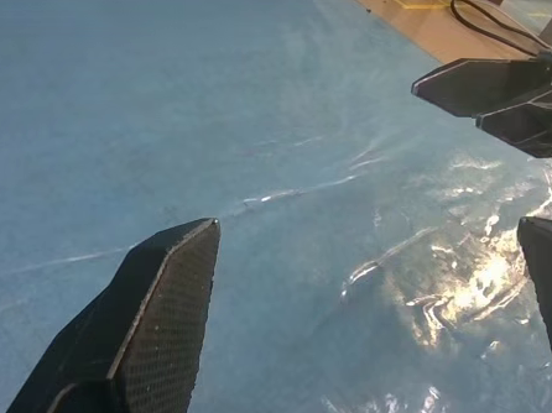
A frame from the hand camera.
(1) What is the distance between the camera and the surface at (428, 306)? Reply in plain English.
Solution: From the viewpoint of this photo, the surface at (428, 306) is 0.257 meters away.
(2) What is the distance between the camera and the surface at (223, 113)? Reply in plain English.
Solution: From the viewpoint of this photo, the surface at (223, 113) is 0.320 meters away.
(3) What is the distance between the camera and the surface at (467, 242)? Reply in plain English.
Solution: From the viewpoint of this photo, the surface at (467, 242) is 0.309 meters away.
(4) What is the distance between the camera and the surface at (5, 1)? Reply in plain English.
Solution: From the viewpoint of this photo, the surface at (5, 1) is 0.330 meters away.
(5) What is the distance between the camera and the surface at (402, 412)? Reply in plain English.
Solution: From the viewpoint of this photo, the surface at (402, 412) is 0.207 meters away.
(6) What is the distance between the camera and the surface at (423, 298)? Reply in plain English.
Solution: From the viewpoint of this photo, the surface at (423, 298) is 0.260 meters away.
